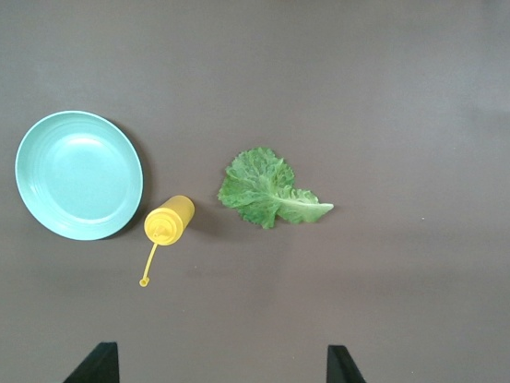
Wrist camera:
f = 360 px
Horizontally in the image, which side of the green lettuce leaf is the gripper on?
left
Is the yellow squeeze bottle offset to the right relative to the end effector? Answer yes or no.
no
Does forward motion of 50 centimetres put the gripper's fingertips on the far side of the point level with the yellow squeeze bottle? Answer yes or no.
yes
